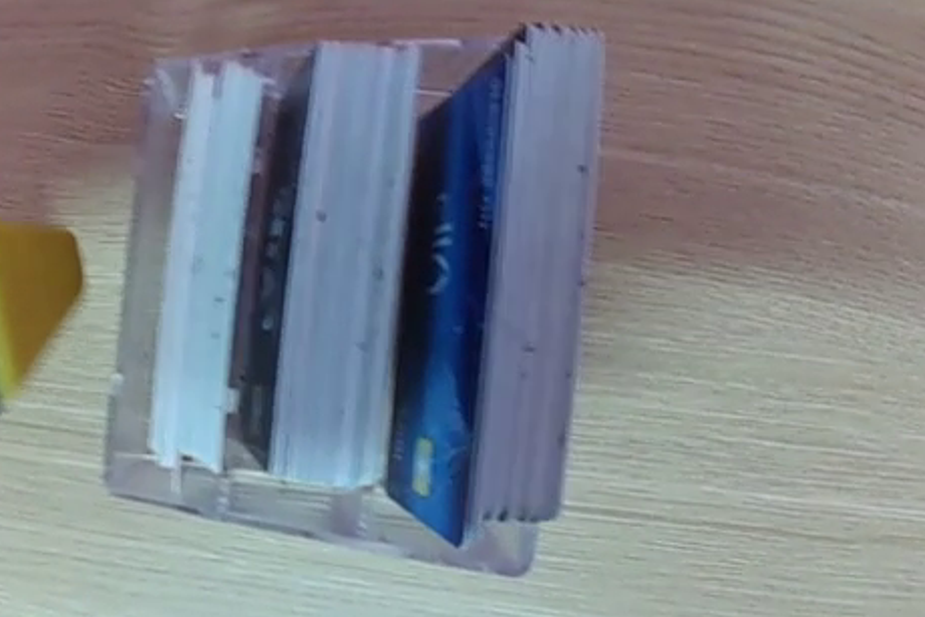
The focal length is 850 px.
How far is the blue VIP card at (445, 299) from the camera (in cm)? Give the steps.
Real size ~ 8.3 cm
Opposite edges: (424, 522), (467, 80)
Size in the image = sqrt((467 - 424)**2 + (522 - 80)**2) = 444 px
Depth = focal length * real size / size in the image = 850 * 8.3 / 444 = 15.9 cm
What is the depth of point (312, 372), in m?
0.156
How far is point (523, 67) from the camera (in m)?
0.133
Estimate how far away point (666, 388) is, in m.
0.211
